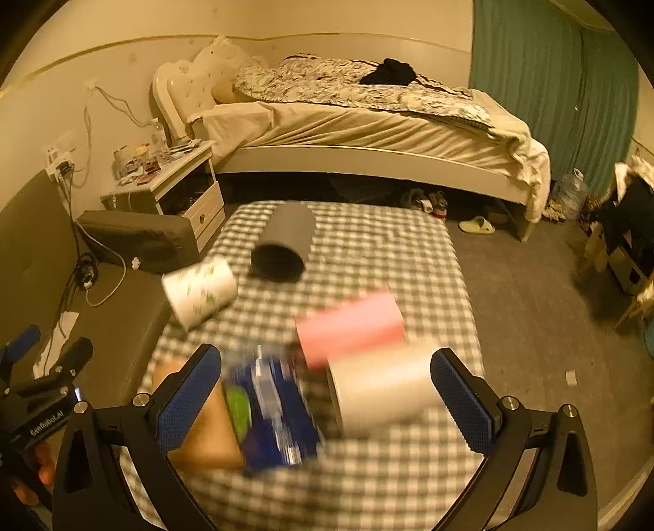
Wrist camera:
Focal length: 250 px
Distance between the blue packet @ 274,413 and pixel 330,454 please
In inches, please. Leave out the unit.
3.2

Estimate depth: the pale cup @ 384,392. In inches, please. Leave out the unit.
6.7

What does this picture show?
It shows a robot gripper's view of a checkered surface holding several cylinders and a blue package, in a bedroom.

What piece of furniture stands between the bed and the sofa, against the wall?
A white nightstand

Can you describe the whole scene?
Two dark gripper jaws with blue pads reach over a surface covered in black-and-white checks, where pink, white, dark grey and patterned cylinders lie near a blue package. Behind it are a bed with a patterned cover, a cluttered nightstand and green curtains. A dark sofa is on the left, and slippers and a large clear bottle are on the grey floor.

